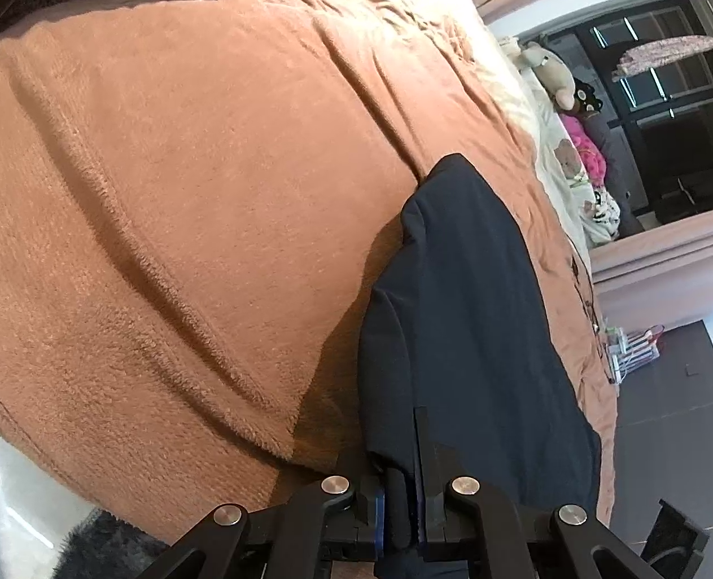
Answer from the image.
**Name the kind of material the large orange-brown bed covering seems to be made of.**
Soft, fleecy fabric

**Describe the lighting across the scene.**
Bright indoor light with soft shadows

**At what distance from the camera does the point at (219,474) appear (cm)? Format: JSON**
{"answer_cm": 10.1}

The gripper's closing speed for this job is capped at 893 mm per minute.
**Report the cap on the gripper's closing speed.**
The closing speed is capped at 893 mm per minute.

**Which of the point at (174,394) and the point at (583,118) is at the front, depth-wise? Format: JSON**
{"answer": "point at (174,394)"}

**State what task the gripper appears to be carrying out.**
Handling or folding dark cloth

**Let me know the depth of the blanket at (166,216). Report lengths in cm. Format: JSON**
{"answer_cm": 11.9}

